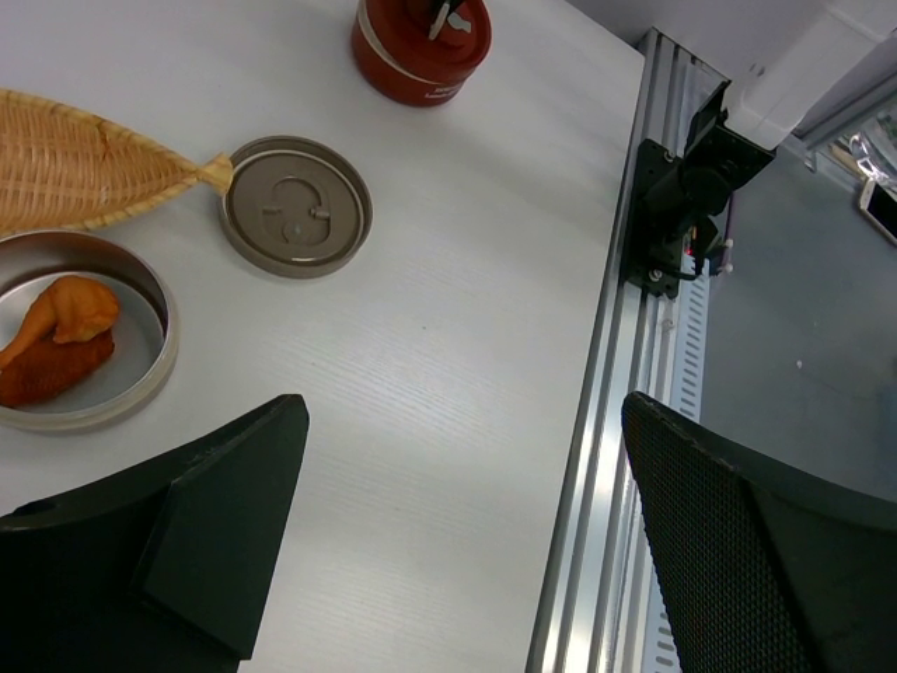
the bowl @ x=35, y=258 L-R distance from jaws (inches): left by 10
distance from fingertips to the red lid (inches): 17
the bowl @ x=35, y=258 forward separation from the gripper tips along the approach axis (inches): 6
